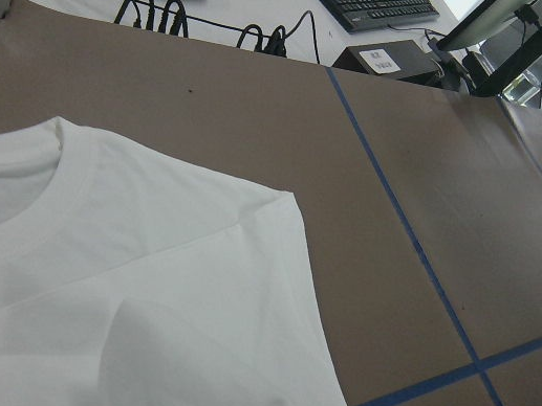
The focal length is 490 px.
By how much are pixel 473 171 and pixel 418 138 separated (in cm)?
9.7

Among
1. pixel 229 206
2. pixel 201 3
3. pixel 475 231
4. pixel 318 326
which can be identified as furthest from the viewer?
pixel 201 3

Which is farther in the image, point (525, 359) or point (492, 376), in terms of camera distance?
point (525, 359)

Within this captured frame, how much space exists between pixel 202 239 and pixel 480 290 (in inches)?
12.82

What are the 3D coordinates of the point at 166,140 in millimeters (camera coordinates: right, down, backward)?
(-90, -54, -423)

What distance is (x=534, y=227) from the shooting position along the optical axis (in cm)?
67.6

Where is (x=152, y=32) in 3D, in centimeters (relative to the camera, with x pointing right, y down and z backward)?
(-11.9, -17.1, -49.6)

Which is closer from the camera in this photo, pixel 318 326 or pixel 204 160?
pixel 318 326

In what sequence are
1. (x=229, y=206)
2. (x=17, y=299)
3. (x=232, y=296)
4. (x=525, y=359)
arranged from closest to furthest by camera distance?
(x=17, y=299)
(x=232, y=296)
(x=229, y=206)
(x=525, y=359)

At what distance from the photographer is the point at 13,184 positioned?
0.330 metres

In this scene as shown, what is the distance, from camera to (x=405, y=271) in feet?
1.583

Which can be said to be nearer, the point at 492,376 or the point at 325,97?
the point at 492,376

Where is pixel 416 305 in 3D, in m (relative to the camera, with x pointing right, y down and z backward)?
(0.140, 0.098, -0.463)

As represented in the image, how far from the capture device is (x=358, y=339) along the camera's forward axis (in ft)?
1.318

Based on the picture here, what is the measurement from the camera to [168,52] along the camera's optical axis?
1.611ft

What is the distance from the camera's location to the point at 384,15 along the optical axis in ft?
3.479

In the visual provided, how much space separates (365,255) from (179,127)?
8.30 inches

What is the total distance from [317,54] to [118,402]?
2.214 ft

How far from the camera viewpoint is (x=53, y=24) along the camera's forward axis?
435mm

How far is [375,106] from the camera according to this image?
64.3 centimetres

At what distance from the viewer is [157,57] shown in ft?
1.577

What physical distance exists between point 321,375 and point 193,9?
583 mm

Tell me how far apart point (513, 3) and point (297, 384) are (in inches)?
28.56
